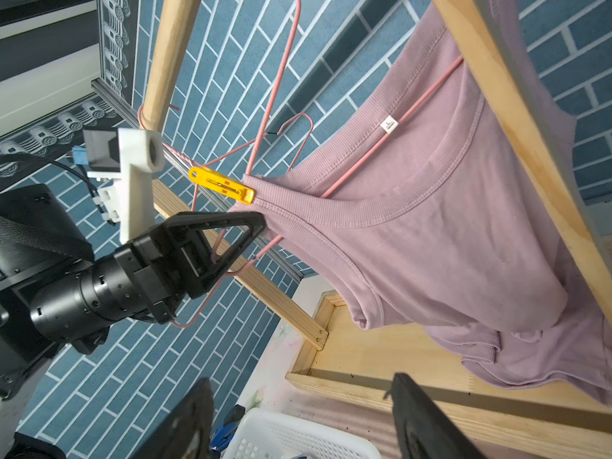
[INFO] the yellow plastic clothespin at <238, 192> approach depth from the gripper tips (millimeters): 150
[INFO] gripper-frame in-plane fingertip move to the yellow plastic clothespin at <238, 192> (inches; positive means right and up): (-2, 1)
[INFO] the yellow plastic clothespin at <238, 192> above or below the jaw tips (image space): above
